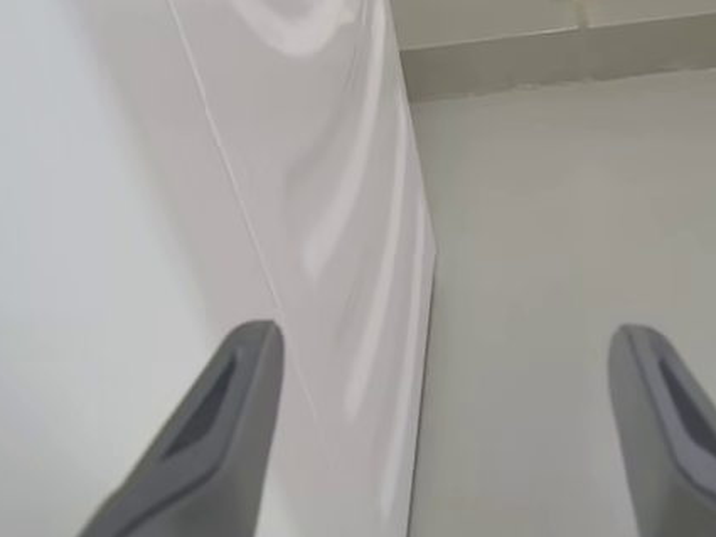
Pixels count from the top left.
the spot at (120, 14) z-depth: 24 centimeters.
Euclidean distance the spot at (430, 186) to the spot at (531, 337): 28 centimeters.
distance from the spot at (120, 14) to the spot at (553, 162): 74 centimeters.
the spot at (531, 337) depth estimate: 71 centimeters.
